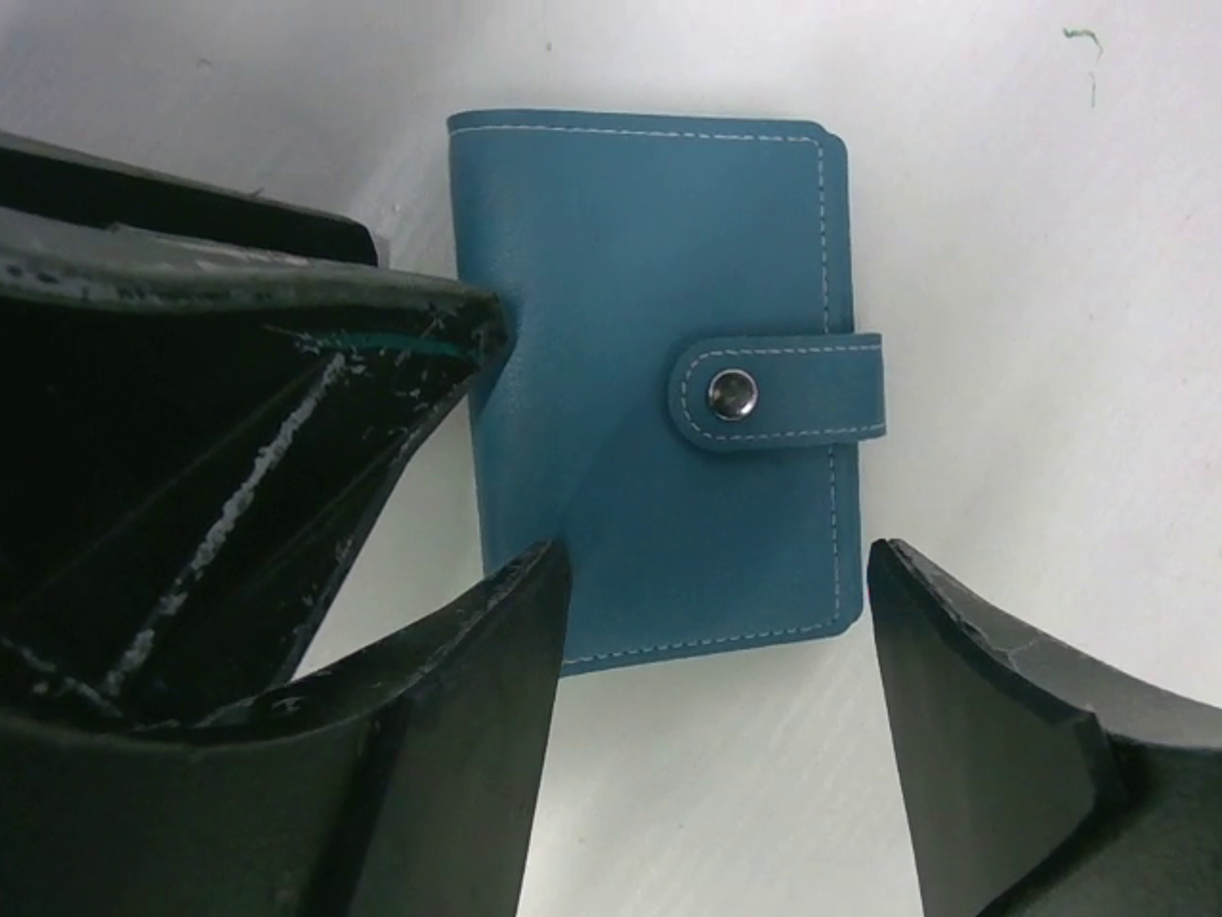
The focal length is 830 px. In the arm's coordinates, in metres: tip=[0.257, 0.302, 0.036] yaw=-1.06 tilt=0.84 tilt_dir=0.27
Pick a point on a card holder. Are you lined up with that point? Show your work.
Card holder: at (653, 497)
Where the gripper would land if lowered vertically: (700, 542)
Gap right in the picture ≈ -0.009 m
Gap up in the picture ≈ 0.009 m
Picture right, in the arm's axes = (cos(yaw), sin(yaw)) = (cos(-1.06), sin(-1.06)) = (0.489, -0.872)
Picture up, in the arm's axes = (-sin(yaw), cos(yaw)) = (0.872, 0.489)
Move = gap right * picture right + gap up * picture up = -0.009 * (0.489, -0.872) + 0.009 * (0.872, 0.489) = (0.003, 0.012) m
Target = tip + move = (0.257, 0.302) + (0.003, 0.012) = (0.260, 0.314) m
Distance to move = sqrt(0.003^2 + 0.012^2) = 0.012 m
Lined up (within 0.02 m)? 0.012 < 0.02, so yes
